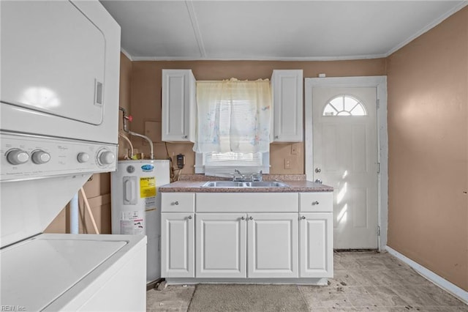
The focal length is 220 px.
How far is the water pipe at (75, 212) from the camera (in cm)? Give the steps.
Edges: (75, 194), (74, 234)
Physical span: about 28.5 cm
Span in pixels = sqrt((75 - 74)^2 + (234 - 194)^2) = 40 px
Depth = focal length * physical span / span in pixels = 220 * 28.5 / 40 = 156.8 cm
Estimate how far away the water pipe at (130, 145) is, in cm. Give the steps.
Edges: (120, 132), (132, 157)
Physical span: about 27.8 cm
Span in pixels = sqrt((132 - 120)^2 + (157 - 132)^2) = 28 px
Depth = focal length * physical span / span in pixels = 220 * 27.8 / 28 = 218.4 cm
